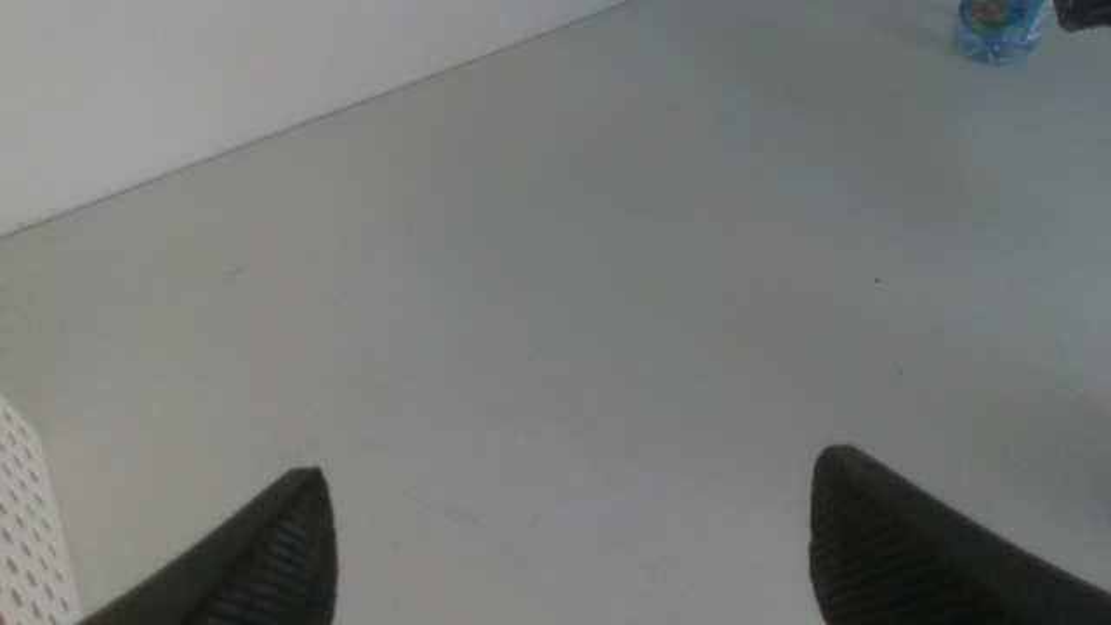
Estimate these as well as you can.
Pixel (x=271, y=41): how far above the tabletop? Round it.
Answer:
7 centimeters
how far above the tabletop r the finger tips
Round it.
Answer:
28 centimeters
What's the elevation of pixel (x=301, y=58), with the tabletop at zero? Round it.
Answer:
5 centimeters
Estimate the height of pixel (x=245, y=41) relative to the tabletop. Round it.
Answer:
8 centimeters
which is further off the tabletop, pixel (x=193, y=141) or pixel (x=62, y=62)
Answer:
pixel (x=62, y=62)
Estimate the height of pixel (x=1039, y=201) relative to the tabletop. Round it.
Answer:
0 centimeters
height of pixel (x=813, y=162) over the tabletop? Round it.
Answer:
0 centimeters
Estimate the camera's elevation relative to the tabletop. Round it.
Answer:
39 centimeters
